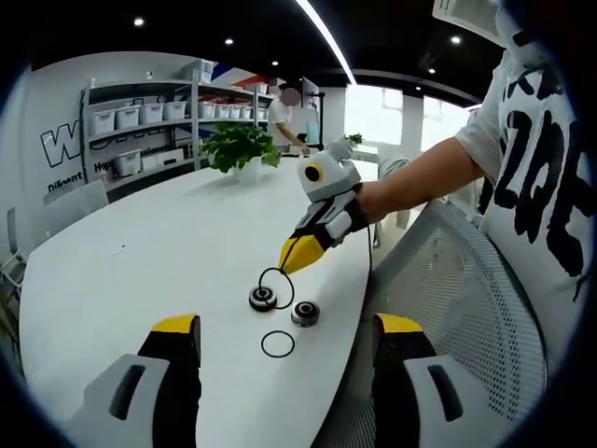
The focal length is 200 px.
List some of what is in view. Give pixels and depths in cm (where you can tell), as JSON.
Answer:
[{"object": "wheels", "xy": [261, 299], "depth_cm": 27.9}, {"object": "ring", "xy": [278, 288]}]

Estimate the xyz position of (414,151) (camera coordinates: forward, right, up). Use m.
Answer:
(4.313, 3.198, 2.022)

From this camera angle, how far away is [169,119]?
5.620 ft

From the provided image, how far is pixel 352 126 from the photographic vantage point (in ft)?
15.313

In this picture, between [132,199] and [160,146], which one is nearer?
[132,199]

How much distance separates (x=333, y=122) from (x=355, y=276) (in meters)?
5.409

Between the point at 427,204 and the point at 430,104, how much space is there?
578.4cm

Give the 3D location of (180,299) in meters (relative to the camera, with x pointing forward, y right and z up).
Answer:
(0.284, -0.198, -0.124)

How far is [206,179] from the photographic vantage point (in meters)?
1.009

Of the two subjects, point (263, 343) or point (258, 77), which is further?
point (258, 77)

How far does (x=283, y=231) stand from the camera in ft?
1.648

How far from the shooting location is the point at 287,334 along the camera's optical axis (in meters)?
0.244

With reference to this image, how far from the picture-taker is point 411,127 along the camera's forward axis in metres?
4.104

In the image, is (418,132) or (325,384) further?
(418,132)

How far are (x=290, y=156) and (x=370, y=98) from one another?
428.5 centimetres

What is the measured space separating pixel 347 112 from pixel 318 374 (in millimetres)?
5661

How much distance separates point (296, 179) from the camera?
0.972 meters

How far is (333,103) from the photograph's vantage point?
460.7 cm
